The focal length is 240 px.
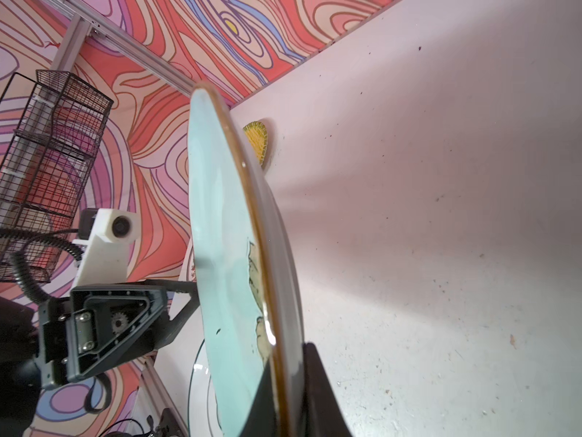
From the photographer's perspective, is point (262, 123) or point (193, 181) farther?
point (262, 123)

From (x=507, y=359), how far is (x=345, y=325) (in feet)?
0.477

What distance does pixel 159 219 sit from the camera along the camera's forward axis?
2.285 ft

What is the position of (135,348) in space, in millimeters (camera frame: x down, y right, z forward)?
(114, -145, 229)

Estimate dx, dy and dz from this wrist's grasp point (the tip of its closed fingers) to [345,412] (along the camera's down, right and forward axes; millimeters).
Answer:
(141, 53, 165)

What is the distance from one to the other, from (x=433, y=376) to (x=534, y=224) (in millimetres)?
144

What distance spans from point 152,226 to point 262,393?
0.726 metres

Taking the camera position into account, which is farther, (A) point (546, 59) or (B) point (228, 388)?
(A) point (546, 59)

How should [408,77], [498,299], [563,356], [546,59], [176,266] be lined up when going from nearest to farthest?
[563,356] → [498,299] → [546,59] → [408,77] → [176,266]

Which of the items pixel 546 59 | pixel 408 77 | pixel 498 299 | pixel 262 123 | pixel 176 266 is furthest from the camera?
pixel 176 266

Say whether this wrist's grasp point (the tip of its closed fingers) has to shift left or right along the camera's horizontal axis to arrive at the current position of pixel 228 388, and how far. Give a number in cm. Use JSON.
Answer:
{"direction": "left", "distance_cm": 5.0}

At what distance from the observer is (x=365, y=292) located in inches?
11.05

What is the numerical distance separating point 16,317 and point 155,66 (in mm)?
662

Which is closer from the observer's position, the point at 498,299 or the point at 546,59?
the point at 498,299

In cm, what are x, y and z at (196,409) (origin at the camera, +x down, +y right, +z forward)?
(32.5, -17.2, 44.6)

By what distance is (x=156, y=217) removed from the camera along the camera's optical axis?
691mm

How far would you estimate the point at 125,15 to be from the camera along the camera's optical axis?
57.5 centimetres

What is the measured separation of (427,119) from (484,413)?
26.7 centimetres

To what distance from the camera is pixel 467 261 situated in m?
0.220

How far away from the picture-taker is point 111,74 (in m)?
0.622

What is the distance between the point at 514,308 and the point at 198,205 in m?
0.261

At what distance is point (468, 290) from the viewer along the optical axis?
0.702ft

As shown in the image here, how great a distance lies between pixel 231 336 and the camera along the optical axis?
0.578 ft

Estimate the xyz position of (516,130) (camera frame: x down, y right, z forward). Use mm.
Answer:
(-75, 205, 221)

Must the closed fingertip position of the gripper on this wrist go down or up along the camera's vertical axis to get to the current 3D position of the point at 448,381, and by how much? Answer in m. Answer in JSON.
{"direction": "down", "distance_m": 0.077}

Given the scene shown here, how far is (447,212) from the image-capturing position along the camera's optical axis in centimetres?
24.3

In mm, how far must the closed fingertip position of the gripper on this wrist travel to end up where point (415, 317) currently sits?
188
